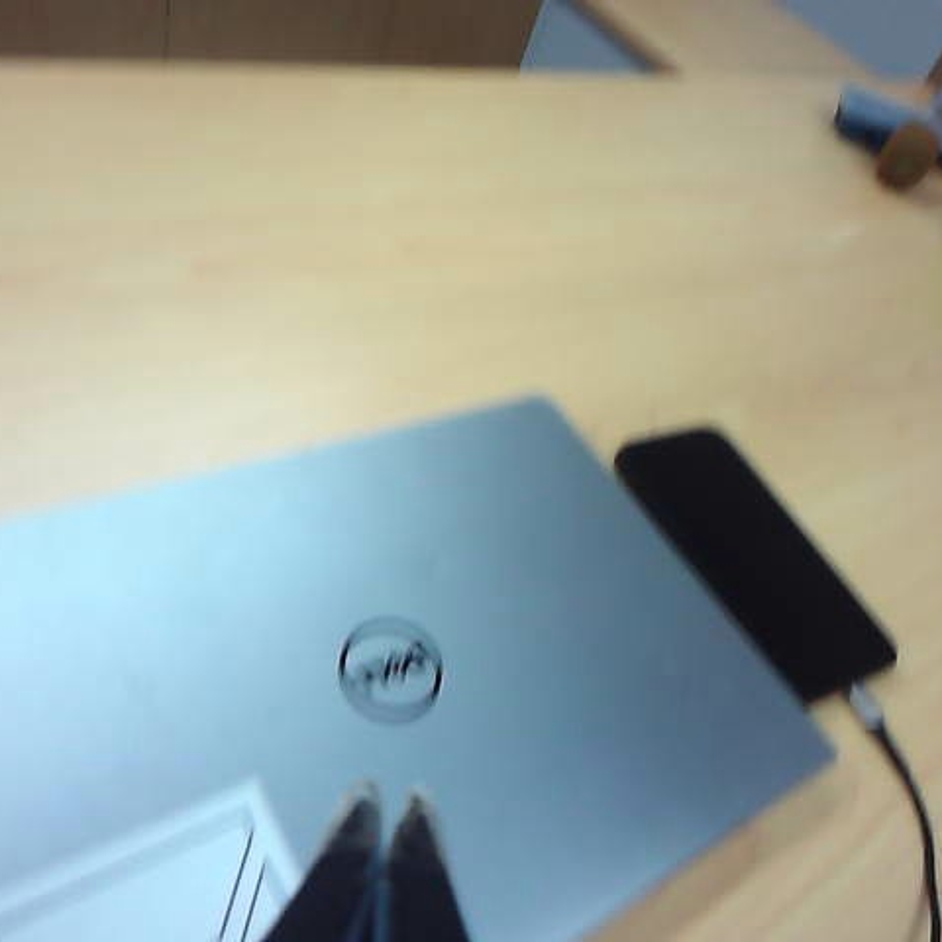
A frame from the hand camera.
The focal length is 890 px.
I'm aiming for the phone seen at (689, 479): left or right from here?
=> Right.
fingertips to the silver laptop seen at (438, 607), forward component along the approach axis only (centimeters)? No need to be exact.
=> 23 cm.
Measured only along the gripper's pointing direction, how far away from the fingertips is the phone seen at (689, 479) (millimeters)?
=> 353 mm.
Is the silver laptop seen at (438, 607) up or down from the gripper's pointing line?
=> Down.
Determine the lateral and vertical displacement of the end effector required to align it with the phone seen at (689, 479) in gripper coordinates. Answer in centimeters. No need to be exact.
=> 12 cm right, 16 cm down.
